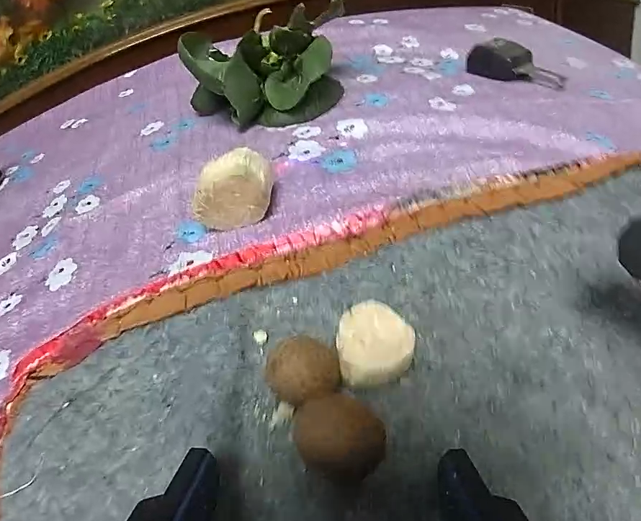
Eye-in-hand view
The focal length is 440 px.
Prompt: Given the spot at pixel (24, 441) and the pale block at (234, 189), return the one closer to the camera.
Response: the spot at pixel (24, 441)

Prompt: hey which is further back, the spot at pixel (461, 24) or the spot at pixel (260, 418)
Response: the spot at pixel (461, 24)

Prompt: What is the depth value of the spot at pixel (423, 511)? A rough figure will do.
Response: 10 cm

